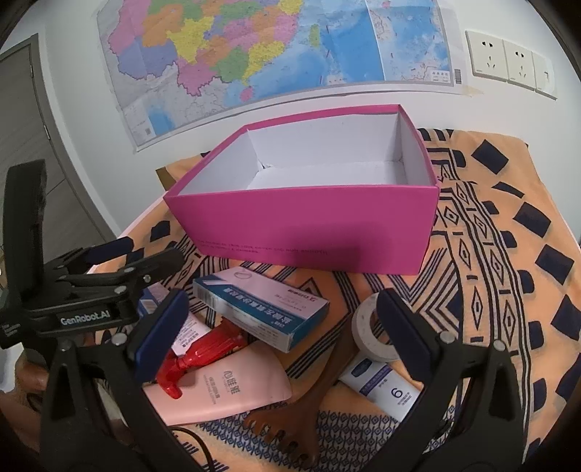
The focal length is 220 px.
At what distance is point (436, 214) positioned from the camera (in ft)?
0.80

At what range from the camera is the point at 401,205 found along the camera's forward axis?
0.15 m

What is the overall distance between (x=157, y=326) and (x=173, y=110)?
0.60 m

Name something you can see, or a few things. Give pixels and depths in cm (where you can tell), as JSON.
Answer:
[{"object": "red screwdriver", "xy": [203, 351], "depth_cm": 16.3}, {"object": "grey door", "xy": [32, 153]}, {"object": "blue-and-pink carton", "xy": [260, 309], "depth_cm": 16.8}, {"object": "tape roll", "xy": [366, 333], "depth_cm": 14.4}, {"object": "wooden back scratcher", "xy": [309, 403], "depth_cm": 13.0}, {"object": "pink tube", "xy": [232, 387], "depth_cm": 14.2}]

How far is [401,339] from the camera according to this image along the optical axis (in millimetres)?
76

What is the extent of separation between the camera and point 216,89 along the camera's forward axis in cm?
41.4

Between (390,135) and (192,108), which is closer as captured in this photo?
(390,135)

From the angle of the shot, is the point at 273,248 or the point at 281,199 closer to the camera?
the point at 281,199

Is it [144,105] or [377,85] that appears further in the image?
[144,105]

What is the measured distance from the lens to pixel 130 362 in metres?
0.05

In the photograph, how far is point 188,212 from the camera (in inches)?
9.76

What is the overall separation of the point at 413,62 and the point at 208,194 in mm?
384

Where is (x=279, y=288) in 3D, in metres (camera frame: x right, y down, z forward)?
(-0.003, 0.057, 0.205)

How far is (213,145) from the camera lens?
1.718 ft

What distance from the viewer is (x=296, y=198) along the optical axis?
0.585 ft

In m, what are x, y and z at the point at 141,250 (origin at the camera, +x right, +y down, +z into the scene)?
(-0.272, 0.043, 0.370)

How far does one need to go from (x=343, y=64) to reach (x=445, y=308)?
38.9 cm

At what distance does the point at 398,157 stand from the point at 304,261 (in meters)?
0.26
